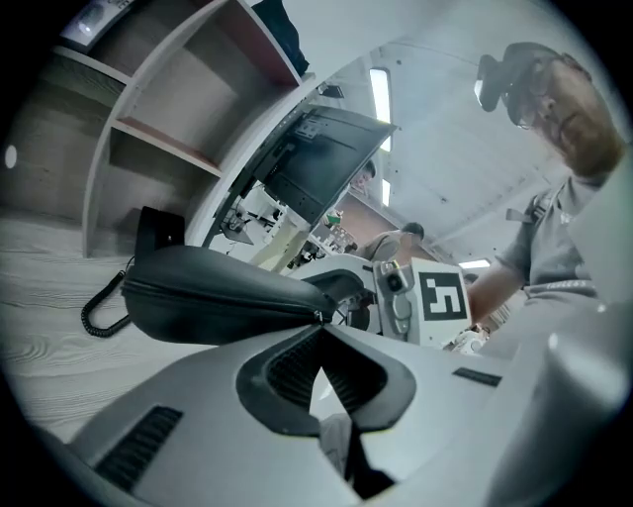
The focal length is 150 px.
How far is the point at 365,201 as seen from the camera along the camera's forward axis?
4.74m

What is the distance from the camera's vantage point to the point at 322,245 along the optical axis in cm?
231.2

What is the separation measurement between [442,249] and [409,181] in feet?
8.25

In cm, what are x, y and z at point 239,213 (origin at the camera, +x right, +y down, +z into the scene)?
(-55.1, -27.3, 95.0)

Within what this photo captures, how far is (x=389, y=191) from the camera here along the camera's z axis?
308.7cm

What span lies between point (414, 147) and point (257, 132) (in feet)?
8.67

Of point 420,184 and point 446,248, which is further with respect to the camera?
point 446,248

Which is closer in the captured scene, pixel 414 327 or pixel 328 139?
pixel 414 327

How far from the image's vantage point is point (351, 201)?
16.029 feet

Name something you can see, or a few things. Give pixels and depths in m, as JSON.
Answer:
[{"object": "monitor", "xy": [322, 162], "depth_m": 0.720}]

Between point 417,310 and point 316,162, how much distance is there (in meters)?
0.83

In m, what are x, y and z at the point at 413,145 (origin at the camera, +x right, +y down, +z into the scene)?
(1.476, -1.677, 1.792)

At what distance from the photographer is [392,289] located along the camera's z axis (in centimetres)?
14.3

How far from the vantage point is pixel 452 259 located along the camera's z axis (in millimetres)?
3506

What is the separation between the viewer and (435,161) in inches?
68.34

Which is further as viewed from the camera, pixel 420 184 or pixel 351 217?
pixel 351 217

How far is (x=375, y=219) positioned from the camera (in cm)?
463.3

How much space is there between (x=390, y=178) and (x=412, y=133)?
1.60 meters
